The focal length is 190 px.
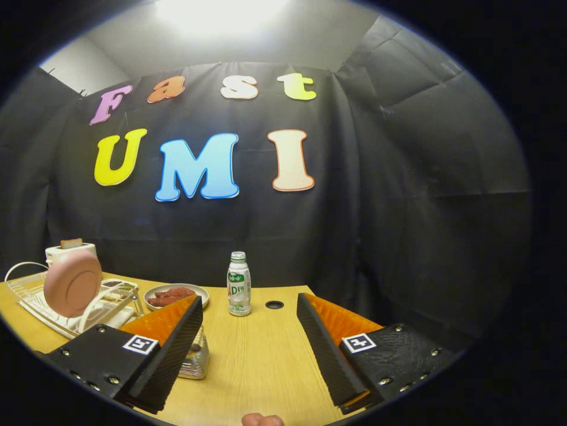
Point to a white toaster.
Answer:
(69,251)

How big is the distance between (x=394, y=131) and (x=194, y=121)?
80.3 cm

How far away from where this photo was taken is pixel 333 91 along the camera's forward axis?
2.559ft

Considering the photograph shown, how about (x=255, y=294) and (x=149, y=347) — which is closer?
(x=149, y=347)

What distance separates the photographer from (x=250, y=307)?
1.472ft

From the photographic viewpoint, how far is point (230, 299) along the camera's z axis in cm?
43.4

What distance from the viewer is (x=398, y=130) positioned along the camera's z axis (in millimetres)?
547

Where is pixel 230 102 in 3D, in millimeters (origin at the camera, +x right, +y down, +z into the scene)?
(-217, -582, 719)

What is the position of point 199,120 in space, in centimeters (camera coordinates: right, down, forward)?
(-34.0, -46.6, 69.0)

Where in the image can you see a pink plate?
(72,284)

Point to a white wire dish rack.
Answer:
(28, 291)

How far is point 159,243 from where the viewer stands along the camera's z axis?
2.073 ft

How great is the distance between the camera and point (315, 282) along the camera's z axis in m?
0.728

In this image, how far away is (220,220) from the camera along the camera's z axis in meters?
0.679

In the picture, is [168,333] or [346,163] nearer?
[168,333]

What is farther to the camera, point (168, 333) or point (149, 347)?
point (168, 333)

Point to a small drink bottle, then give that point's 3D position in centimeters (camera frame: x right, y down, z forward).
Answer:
(239, 284), at (-10.1, 19.6, 42.7)

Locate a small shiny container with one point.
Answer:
[195, 357]

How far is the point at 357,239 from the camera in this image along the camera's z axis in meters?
0.765

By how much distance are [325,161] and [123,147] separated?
0.910 m

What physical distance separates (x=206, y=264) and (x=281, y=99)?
0.881 meters

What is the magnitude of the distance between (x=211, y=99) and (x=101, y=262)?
3.335 feet
